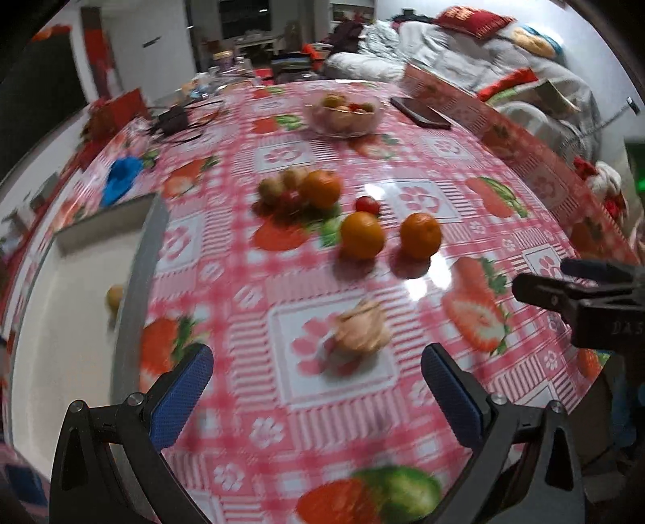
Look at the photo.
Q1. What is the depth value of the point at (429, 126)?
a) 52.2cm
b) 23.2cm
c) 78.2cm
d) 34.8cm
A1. d)

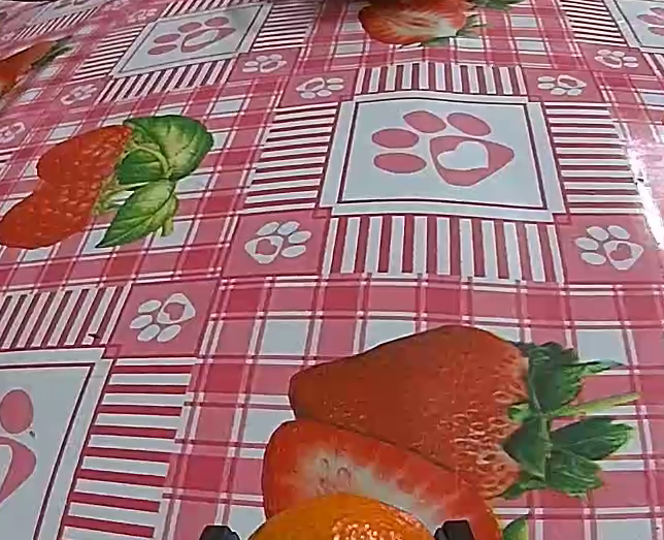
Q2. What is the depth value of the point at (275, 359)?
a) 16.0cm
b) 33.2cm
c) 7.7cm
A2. a)

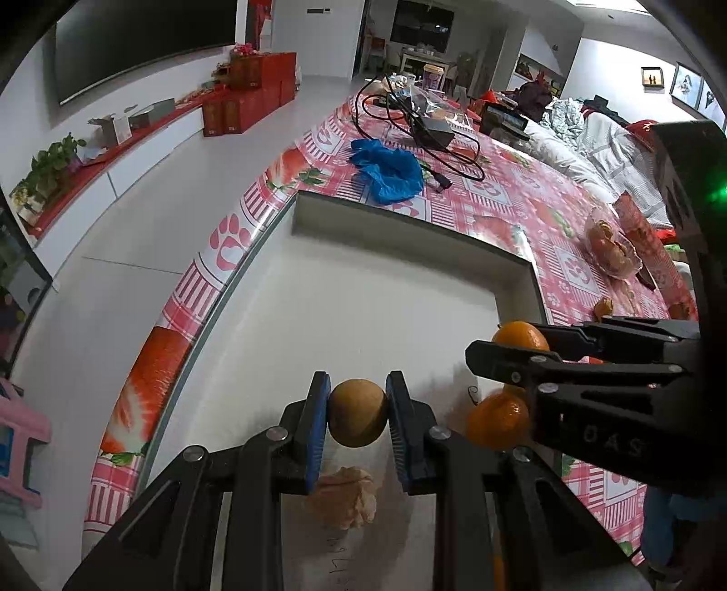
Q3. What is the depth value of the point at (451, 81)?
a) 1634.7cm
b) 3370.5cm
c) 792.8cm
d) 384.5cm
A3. d)

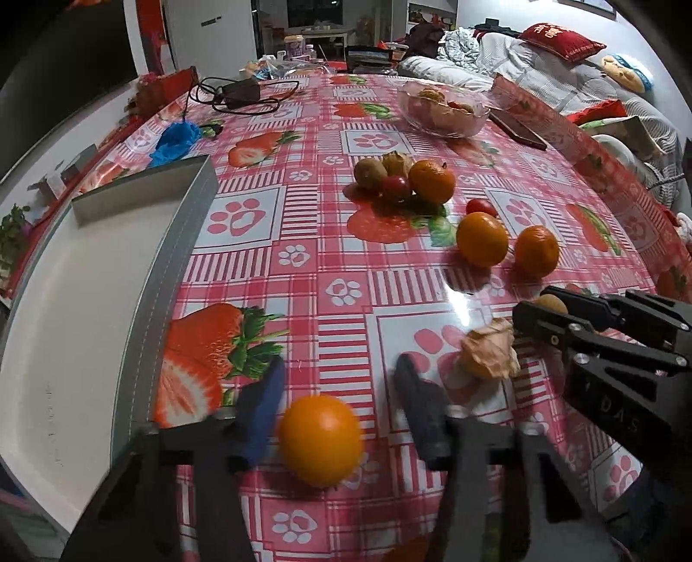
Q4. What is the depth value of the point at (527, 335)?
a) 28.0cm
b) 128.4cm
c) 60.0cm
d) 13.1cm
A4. d)

